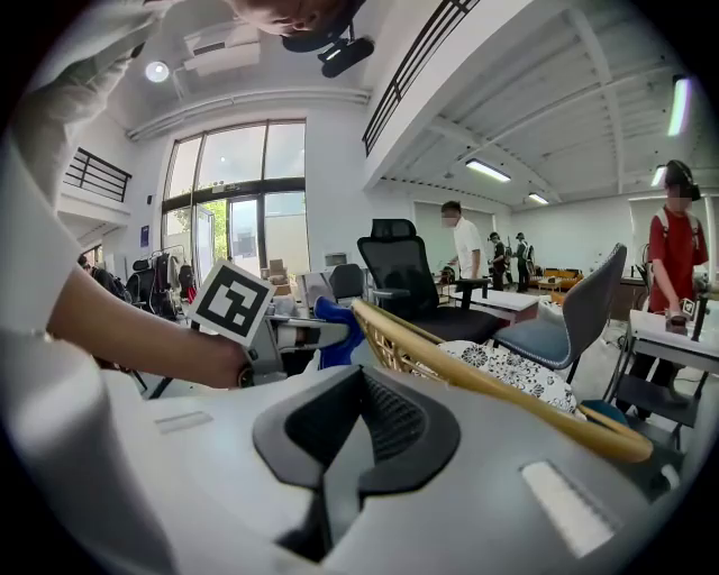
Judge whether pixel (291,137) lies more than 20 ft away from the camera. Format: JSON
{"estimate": false}

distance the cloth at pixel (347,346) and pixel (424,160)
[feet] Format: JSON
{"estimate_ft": 11.2}

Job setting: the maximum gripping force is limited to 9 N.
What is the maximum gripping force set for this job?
The maximum gripping force is 9 N.

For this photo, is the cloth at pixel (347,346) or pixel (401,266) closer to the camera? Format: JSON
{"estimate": "cloth at pixel (347,346)"}

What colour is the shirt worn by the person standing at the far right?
Red

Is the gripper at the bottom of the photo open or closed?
It looks partly open

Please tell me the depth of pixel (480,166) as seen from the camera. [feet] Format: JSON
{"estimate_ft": 6.6}

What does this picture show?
A wide-angle view from a gripper in a bright, high-ceilinged room with chairs, tables, a wicker basket with patterned fabric, and several people standing at work.

